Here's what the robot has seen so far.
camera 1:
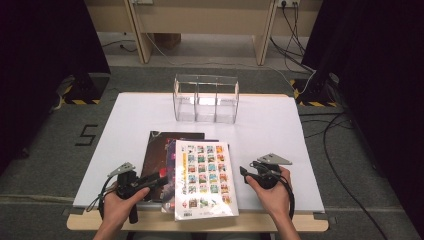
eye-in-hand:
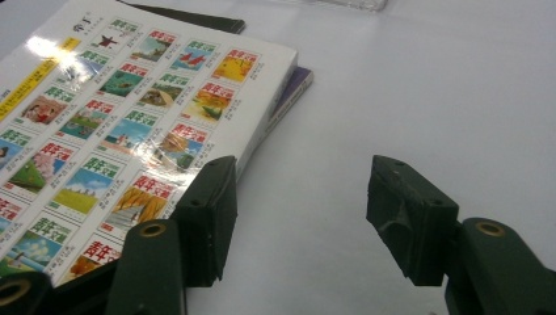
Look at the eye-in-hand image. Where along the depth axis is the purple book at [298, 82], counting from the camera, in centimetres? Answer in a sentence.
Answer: The camera is separated from the purple book at [298, 82] by 20.8 centimetres.
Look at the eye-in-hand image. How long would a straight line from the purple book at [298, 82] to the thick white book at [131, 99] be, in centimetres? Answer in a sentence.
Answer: The actual distance between the purple book at [298, 82] and the thick white book at [131, 99] is close to 11.7 centimetres.
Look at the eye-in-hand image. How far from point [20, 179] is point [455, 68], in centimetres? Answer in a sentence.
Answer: The real-world distance between point [455, 68] and point [20, 179] is approximately 29.3 centimetres.
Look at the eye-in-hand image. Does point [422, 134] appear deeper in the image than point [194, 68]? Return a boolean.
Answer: false
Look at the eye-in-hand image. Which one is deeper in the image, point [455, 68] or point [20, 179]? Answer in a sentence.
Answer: Ranking point [20, 179] and point [455, 68] by depth, the farther comes out as point [455, 68].
